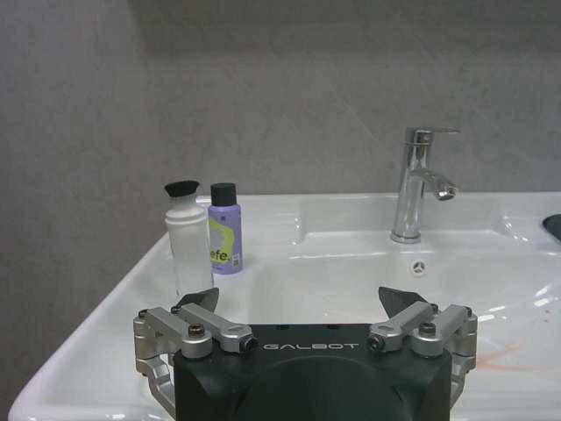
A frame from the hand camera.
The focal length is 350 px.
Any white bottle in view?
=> Yes.
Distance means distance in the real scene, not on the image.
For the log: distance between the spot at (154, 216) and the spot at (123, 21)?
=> 32.8 centimetres.
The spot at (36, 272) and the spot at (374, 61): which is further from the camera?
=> The spot at (36, 272).
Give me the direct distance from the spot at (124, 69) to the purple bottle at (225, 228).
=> 34.4 centimetres.
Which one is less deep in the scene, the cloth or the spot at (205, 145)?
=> I don't see the cloth anywhere in the frame.
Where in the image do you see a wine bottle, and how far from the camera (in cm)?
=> I don't see any wine bottle in this image.
